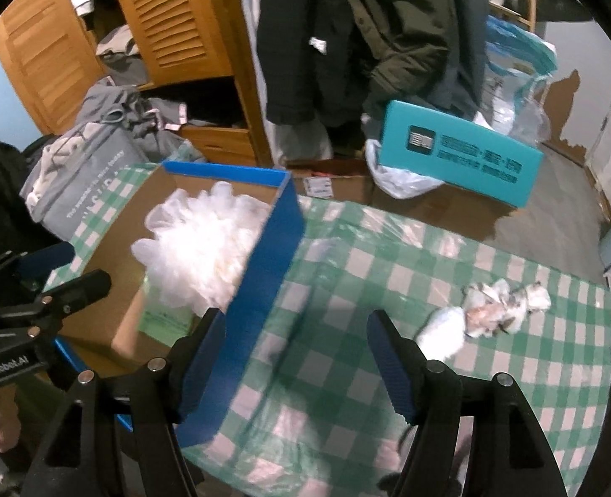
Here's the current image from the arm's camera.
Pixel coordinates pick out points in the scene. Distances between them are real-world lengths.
Query: Checking: how far is the spot at x=78, y=235 from the spot at x=249, y=56? Roughly is fine.
Result: 67 centimeters.
Query: which of the spot at x=249, y=56 and the spot at x=337, y=466 does the camera see from farther away
Result: The spot at x=249, y=56.
Query: how far away is the spot at x=350, y=59 from the camera in this shot
Roughly is fine.
Result: 42 centimeters.
Query: Which one is closer up, the spot at x=371, y=267 or the spot at x=202, y=262?
Result: The spot at x=202, y=262.
Query: How far is the spot at x=78, y=235 from me, looking through this camera? Roughly is fine.
Result: 43 centimeters.
Query: Depth to the spot at x=445, y=332, please. Roughly is fine.
Result: 24 centimeters.
Query: Distance of the spot at x=371, y=267 relative to the spot at x=202, y=262? Roughly is fine.
Result: 20 centimeters.
